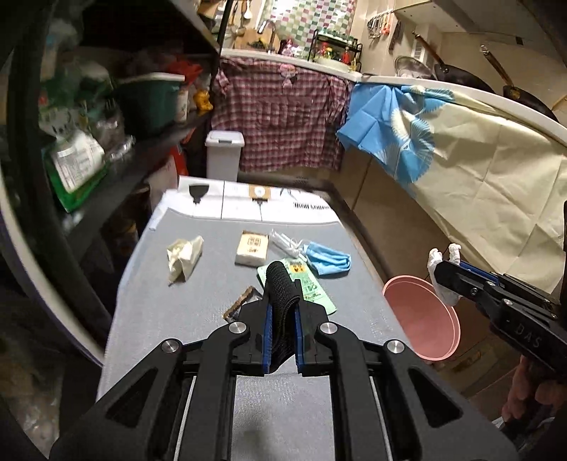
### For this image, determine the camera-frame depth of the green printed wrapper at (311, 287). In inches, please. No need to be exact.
From the viewpoint of this photo, the green printed wrapper at (311, 287) is 15 inches away.

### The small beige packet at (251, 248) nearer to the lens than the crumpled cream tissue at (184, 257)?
no

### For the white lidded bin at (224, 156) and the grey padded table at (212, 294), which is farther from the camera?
Checking the white lidded bin at (224, 156) against the grey padded table at (212, 294), the farther from the camera turns out to be the white lidded bin.

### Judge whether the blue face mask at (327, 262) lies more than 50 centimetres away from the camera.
no

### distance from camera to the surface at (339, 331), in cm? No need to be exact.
In camera coordinates, the surface at (339, 331) has a depth of 8 centimetres.

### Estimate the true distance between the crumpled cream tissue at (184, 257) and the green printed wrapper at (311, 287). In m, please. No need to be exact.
The segment joining the crumpled cream tissue at (184, 257) and the green printed wrapper at (311, 287) has a length of 0.22 metres.

